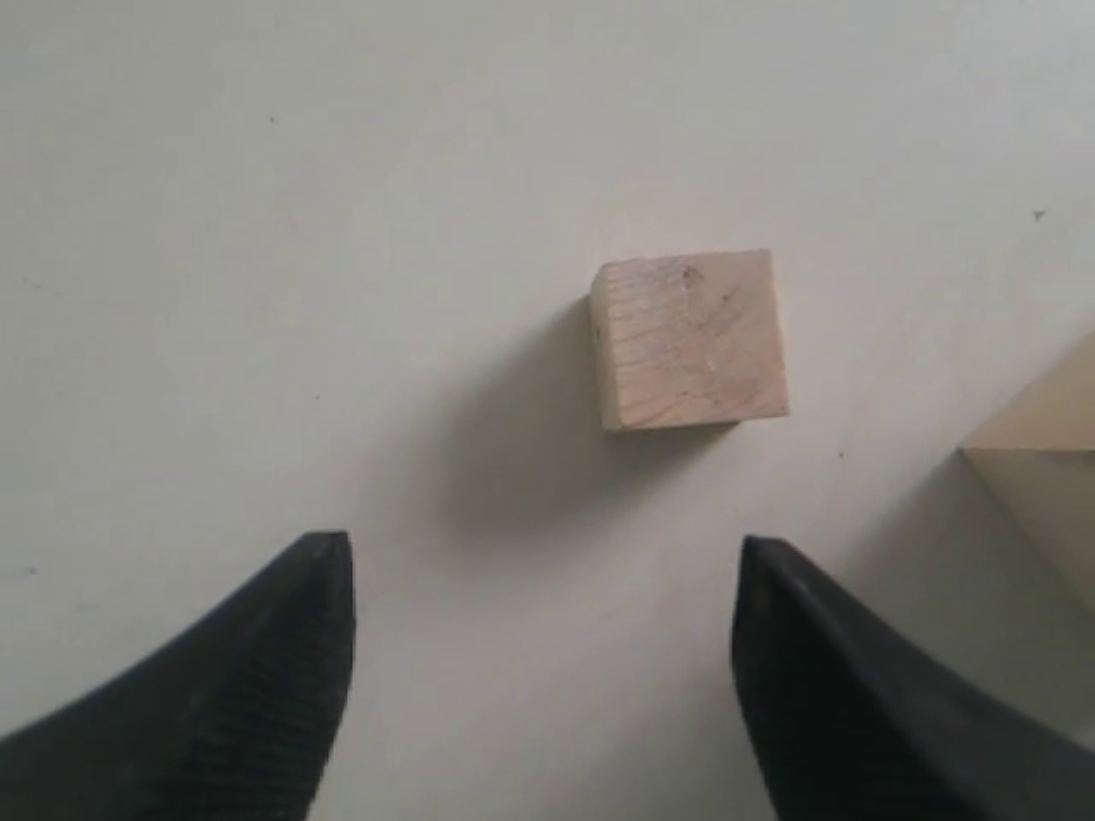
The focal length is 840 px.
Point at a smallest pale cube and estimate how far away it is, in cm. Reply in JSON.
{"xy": [686, 325], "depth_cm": 18.9}
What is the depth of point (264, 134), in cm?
23.0
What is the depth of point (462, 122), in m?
0.232
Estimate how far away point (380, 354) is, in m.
0.225
